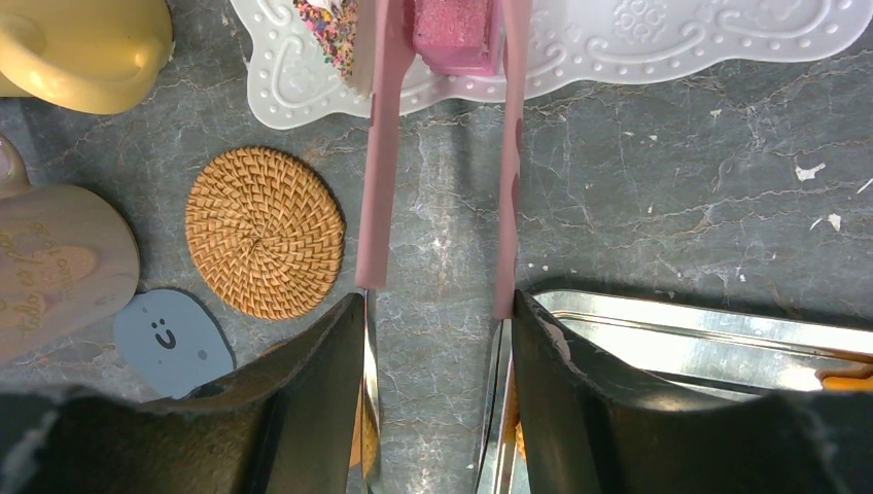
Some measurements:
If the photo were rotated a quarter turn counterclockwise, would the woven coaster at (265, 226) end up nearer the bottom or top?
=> bottom
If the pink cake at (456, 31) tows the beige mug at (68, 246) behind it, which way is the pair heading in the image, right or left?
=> right
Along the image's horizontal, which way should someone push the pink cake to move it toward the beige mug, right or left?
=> left
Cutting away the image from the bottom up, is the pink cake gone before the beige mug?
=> no
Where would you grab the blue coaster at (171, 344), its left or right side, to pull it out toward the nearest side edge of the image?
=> left
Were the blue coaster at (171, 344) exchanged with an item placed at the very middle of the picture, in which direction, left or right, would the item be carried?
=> left
